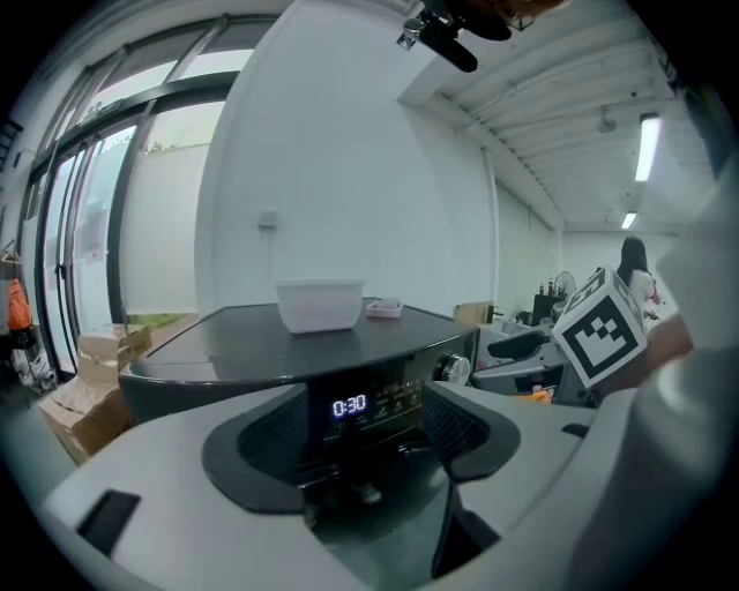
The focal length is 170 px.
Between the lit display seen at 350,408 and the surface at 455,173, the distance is 181.3 centimetres.
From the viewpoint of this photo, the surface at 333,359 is 20.5 centimetres away.
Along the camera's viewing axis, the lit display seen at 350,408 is 18.7 centimetres out.
